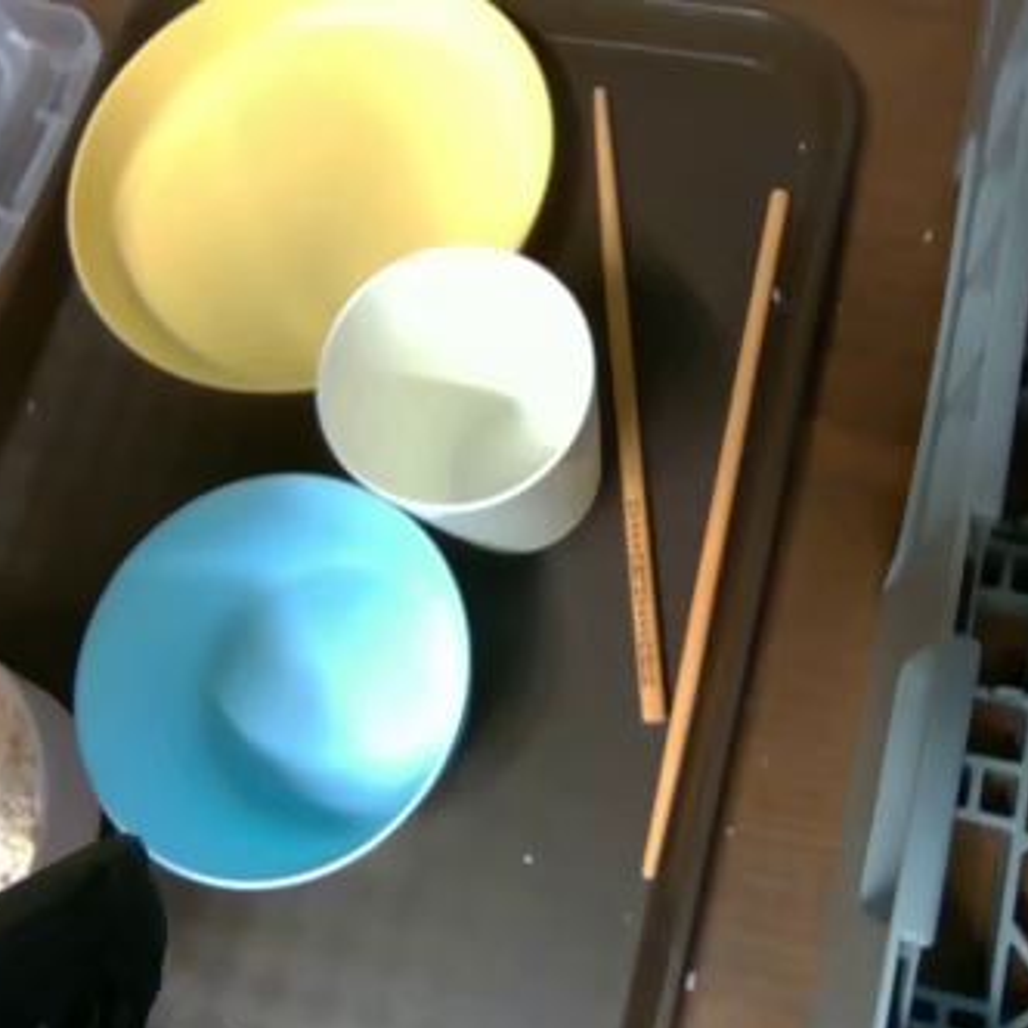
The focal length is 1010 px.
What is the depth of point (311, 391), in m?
0.36
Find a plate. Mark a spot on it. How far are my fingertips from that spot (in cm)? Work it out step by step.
Where the fingertips would meet: at (631, 922), depth: about 9.5 cm
Plate: at (317, 140), depth: about 39.1 cm
Forward = object depth - fingertip depth = 39.1 - 9.5 = 29.6 cm
Right of the fingertips: about -12.3 cm
Down from the fingertips: about -19.6 cm
Distance = sqrt(forward^2 + right^2 + down^2) = sqrt(29.6^2 + (-12.3)^2 + (-19.6)^2) = 37.6 cm
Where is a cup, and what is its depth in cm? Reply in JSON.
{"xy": [453, 400], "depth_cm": 33.5}
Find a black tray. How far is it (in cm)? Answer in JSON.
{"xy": [462, 976], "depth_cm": 30.7}
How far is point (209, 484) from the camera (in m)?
0.36
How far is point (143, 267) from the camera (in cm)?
38.1
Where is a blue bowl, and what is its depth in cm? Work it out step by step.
Location: (277, 651)
Edges: (138, 545), (407, 815)
Size in the image = sqrt((407 - 138)^2 + (815 - 545)^2) = 381 px
Real size: about 11.6 cm
Depth = focal length * real size / size in the image = 1010 * 11.6 / 381 = 30.8 cm
